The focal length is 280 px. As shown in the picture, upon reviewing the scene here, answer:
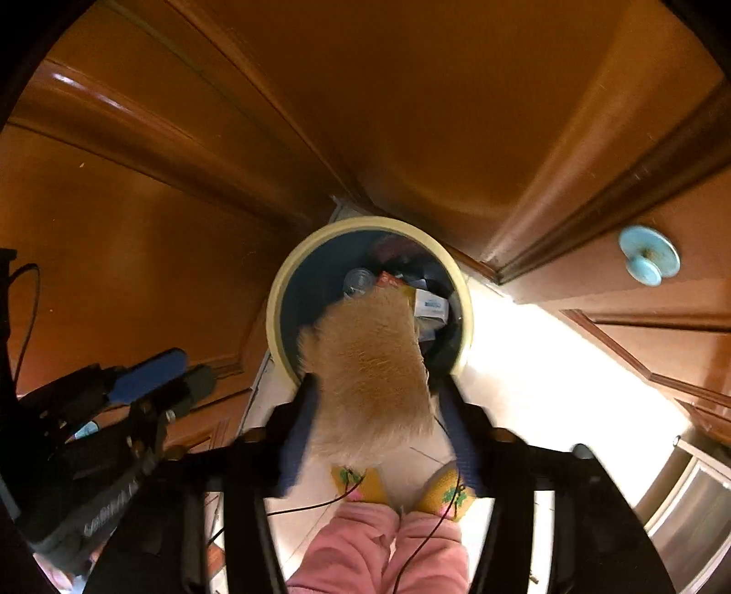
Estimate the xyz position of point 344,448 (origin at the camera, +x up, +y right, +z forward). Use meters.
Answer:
(-0.070, -0.013, 0.130)

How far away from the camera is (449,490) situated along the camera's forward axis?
0.466 m

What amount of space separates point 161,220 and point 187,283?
0.116 metres

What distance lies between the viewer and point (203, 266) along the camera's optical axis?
0.359 meters

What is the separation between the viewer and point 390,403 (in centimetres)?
13.2

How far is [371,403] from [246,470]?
7.8 centimetres

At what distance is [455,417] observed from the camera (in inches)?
3.73

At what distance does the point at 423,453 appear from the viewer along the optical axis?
522mm

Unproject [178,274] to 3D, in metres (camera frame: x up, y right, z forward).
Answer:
(0.048, -0.263, 0.320)

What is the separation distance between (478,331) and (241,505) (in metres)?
0.521

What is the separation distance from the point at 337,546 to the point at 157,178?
589 millimetres

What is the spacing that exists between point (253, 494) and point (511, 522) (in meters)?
0.062

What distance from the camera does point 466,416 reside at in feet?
0.303

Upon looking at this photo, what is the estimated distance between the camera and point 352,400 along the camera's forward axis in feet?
0.445

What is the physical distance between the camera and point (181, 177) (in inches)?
9.61

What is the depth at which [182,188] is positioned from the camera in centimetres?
25.4

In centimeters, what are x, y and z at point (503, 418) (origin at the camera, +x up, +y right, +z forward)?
(-22.8, 27.9, 51.9)
